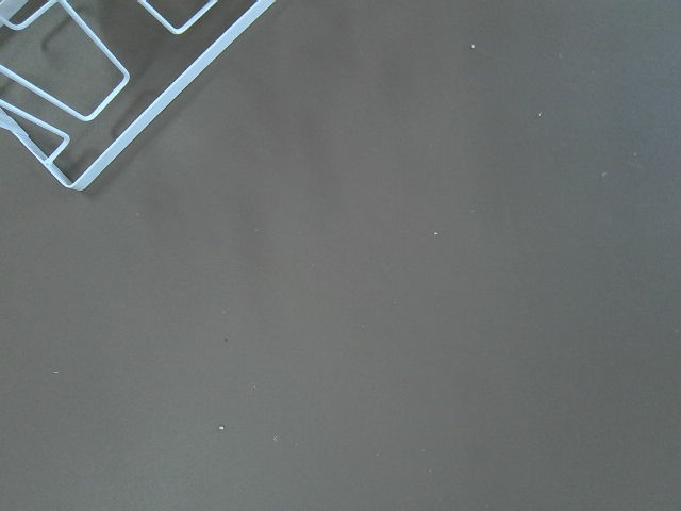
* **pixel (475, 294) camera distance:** 0.341 meters.
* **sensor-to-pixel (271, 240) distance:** 0.346 meters.
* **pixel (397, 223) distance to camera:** 0.343 meters.
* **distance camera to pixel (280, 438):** 0.345 meters.
